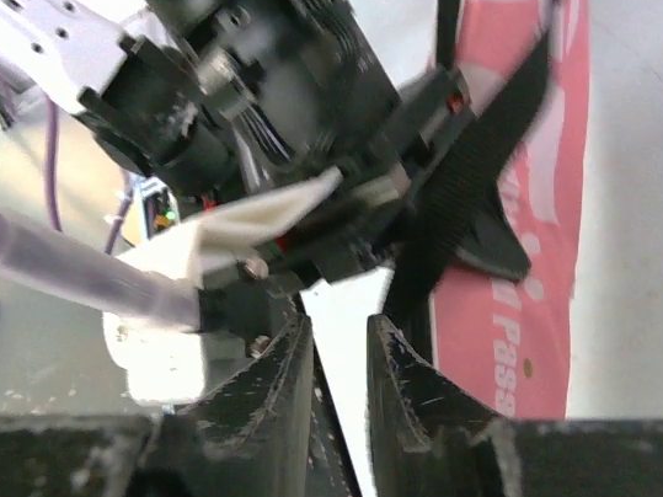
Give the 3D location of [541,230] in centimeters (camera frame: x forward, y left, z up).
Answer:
(25.9, -10.4, 0.9)

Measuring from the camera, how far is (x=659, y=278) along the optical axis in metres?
0.326

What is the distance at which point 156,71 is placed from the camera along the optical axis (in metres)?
0.379

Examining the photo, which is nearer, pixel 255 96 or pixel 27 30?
pixel 255 96

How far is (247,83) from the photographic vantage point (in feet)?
0.552

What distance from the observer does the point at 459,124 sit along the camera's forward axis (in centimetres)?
19.9

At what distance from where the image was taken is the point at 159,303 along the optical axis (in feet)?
0.368

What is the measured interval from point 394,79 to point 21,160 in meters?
0.460

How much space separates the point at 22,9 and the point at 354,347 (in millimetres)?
307

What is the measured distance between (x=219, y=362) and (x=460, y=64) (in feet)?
0.489

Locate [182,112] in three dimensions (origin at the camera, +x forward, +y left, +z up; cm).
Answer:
(40.3, 11.2, 10.2)

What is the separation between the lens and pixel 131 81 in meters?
0.372

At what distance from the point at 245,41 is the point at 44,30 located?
0.244 meters

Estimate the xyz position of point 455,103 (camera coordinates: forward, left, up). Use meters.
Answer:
(0.198, -0.046, 0.054)

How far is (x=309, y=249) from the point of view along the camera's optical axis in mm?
167

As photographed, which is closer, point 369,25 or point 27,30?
point 27,30

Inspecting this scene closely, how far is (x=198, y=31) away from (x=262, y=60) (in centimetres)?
2.3

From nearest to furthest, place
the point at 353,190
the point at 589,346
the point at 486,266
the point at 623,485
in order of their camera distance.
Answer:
the point at 623,485
the point at 353,190
the point at 486,266
the point at 589,346

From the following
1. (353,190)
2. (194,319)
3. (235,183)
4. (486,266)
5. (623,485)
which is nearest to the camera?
(623,485)

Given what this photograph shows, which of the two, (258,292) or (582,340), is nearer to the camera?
(258,292)

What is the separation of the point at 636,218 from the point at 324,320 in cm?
22.8

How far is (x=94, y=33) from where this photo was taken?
0.355 m

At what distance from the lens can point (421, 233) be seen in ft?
0.629
